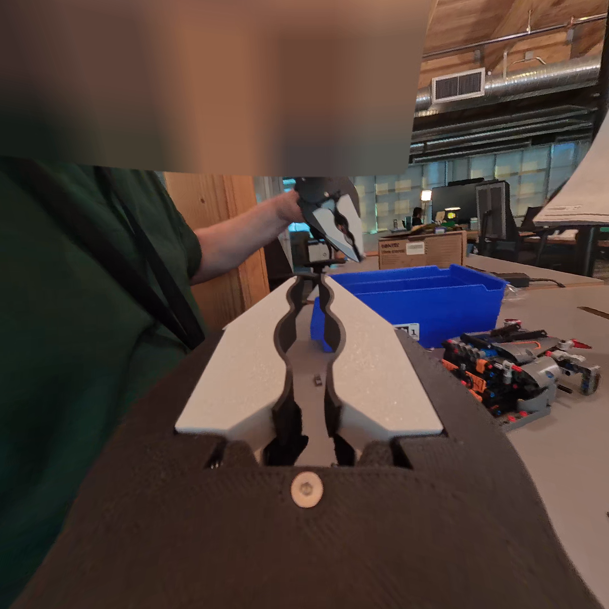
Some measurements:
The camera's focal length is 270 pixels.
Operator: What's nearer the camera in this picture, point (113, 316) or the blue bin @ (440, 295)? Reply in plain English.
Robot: Comparing point (113, 316) and the blue bin @ (440, 295), the smaller distance from the camera belongs to point (113, 316).
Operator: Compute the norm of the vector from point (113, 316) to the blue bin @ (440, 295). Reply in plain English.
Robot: The estimated distance from the blue bin @ (440, 295) to point (113, 316) is 391 millimetres.
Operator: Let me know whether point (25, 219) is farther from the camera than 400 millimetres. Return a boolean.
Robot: false
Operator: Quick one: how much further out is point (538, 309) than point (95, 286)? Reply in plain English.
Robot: The front-to-back separation from point (95, 286) back to point (538, 309) is 333 millimetres.
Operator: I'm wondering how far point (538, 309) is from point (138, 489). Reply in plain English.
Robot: Measured in 3D, the distance from point (138, 489) to point (538, 309) is 706 millimetres.
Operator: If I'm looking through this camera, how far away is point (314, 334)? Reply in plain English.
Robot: Relative to the camera, point (314, 334) sits at a depth of 451 millimetres.
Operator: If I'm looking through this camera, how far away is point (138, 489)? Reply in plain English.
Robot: The depth of point (138, 489) is 54 millimetres.
